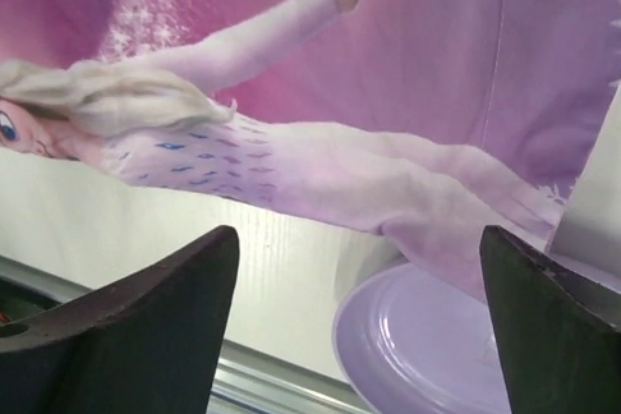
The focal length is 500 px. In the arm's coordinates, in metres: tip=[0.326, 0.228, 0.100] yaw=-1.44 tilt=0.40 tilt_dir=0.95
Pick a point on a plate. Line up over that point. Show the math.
Plate: pixel (414, 343)
Going straight down, the gripper lands at: (417, 106)
Gap right in the image ≈ 0.008 m
Gap up in the image ≈ -0.176 m
Image right, in the arm's axes = (cos(yaw), sin(yaw)) = (cos(-1.44), sin(-1.44)) = (0.130, -0.991)
Image up, in the arm's axes = (-sin(yaw), cos(yaw)) = (0.991, 0.130)
Move = gap right · image right + gap up · image up = 0.008 · (0.130, -0.991) + (-0.176) · (0.991, 0.130) = (-0.173, -0.031) m
Goal = tip + move = (0.326, 0.228) + (-0.173, -0.031) = (0.153, 0.197) m
Distance to move = √((-0.173)² + (-0.031)²) = 0.176 m
Lined up before moving (within 0.02 m)? 0.176 ≥ 0.02, so no
